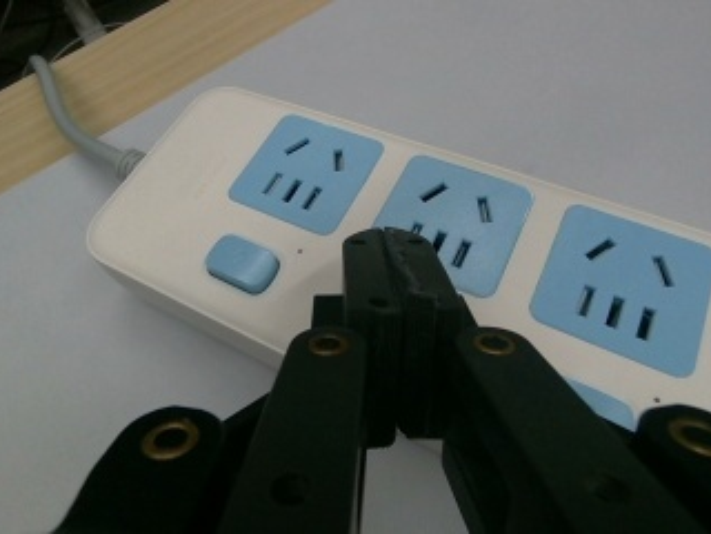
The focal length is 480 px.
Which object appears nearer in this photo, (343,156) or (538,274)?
(538,274)

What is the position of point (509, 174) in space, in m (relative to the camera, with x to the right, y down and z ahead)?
(0.041, -0.024, 0.128)

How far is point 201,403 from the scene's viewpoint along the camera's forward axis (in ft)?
0.45

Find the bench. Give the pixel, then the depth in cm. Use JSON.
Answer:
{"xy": [9, 368], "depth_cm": 14.7}

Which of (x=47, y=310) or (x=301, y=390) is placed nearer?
(x=301, y=390)

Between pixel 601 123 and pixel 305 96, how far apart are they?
0.11 meters

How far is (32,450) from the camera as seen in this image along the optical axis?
13.4 centimetres

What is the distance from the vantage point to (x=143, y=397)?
13.9cm

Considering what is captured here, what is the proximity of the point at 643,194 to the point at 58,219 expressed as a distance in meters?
0.20

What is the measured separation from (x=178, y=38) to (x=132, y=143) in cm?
9.6

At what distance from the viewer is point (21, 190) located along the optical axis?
0.600 ft

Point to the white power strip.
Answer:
[432,239]

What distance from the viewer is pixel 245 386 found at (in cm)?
13.7

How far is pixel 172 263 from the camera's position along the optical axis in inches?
4.93

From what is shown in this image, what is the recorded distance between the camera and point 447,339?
0.261ft

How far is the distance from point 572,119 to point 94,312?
0.580ft

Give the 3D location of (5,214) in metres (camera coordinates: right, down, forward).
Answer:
(-0.131, -0.020, 0.177)

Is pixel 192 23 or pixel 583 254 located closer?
pixel 583 254

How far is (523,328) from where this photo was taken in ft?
0.35
